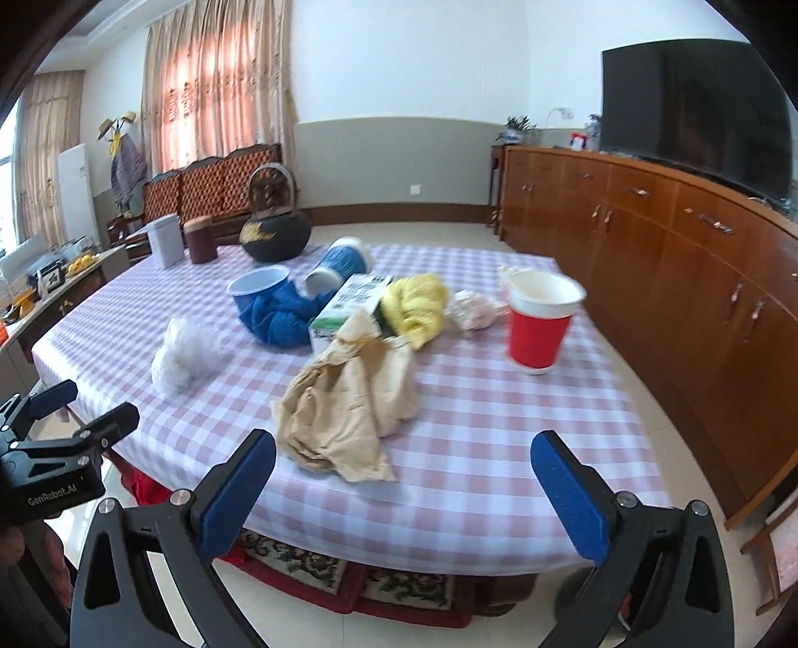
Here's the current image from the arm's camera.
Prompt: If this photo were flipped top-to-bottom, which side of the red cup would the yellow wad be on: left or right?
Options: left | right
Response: left

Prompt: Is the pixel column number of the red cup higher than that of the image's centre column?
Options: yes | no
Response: yes

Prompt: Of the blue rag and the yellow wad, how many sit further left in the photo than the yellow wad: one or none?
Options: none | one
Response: one

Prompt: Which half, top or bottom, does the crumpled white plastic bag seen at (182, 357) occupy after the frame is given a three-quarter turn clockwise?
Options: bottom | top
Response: bottom

